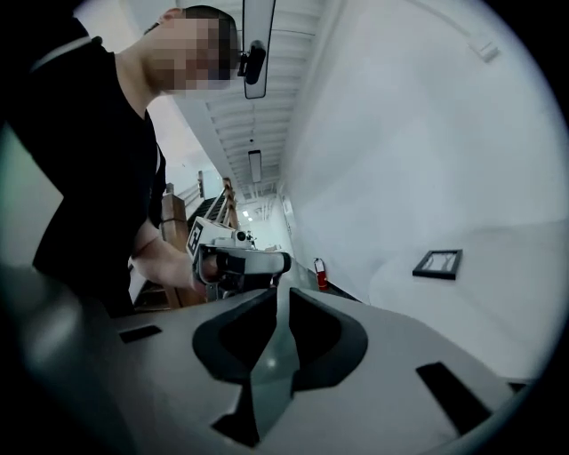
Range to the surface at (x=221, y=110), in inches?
Approx. 51.4 in.
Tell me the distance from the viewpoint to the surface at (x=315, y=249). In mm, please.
Approx. 2167 mm.
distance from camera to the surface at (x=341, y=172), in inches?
Approx. 43.6 in.
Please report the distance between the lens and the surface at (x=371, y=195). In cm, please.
Approx. 83.8 cm.
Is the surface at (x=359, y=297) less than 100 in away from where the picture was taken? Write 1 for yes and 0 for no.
1
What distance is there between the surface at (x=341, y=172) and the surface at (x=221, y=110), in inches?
Approx. 64.4 in.
